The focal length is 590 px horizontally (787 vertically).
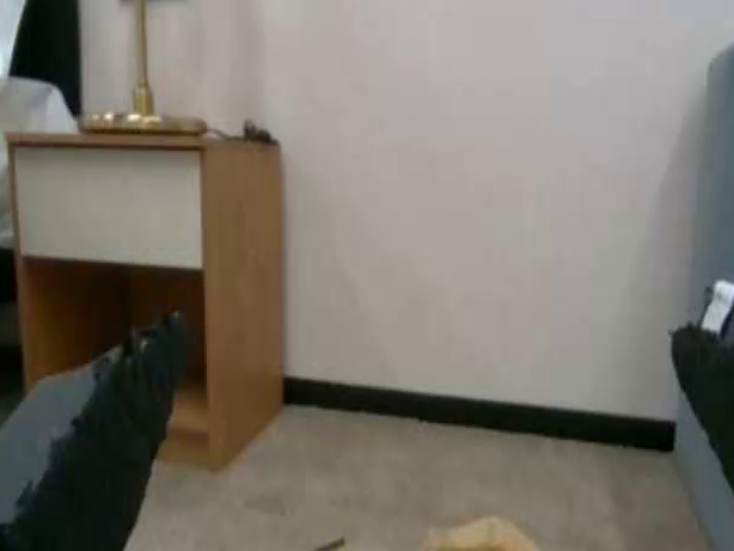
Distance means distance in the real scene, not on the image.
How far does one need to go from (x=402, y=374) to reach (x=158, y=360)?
45.77 inches

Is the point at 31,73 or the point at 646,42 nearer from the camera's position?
the point at 646,42

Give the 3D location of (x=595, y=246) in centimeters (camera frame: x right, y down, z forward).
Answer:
(44.4, -4.1, 112.4)

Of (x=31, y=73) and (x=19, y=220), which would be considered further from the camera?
(x=31, y=73)

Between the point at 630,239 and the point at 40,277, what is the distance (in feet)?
3.679

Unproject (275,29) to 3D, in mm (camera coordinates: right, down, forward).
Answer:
(-190, -384, 1253)

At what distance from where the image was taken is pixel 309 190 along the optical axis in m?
1.272

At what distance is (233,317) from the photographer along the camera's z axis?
1074 millimetres

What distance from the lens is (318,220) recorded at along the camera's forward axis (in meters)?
1.273

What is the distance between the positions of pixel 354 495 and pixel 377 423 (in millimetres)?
287

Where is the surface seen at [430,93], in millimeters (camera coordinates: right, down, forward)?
(128, -269, 1179)

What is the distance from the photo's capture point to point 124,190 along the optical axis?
99.8cm

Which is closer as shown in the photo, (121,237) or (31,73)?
(121,237)

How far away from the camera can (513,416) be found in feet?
3.936

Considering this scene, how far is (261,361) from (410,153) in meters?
0.441

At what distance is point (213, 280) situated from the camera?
100.2cm

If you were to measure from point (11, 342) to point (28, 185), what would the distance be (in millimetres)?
643

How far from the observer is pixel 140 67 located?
1.133 m

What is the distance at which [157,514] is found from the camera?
0.894m

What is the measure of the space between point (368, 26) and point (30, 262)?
0.727 meters

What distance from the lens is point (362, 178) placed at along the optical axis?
123.7 centimetres
